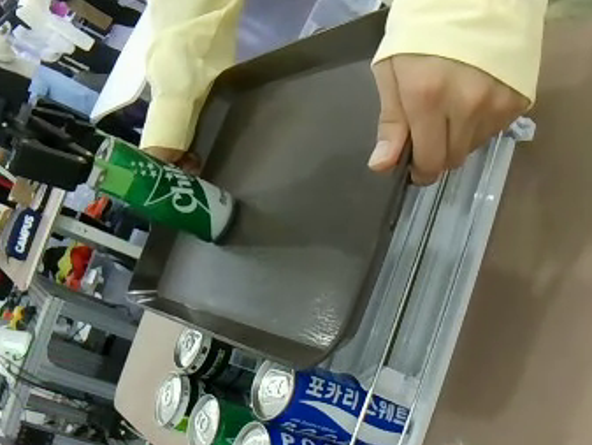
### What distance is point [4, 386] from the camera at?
~2410mm

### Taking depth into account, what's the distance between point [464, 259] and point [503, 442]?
~169mm

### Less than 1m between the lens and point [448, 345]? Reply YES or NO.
YES

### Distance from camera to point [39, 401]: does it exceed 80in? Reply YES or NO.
YES

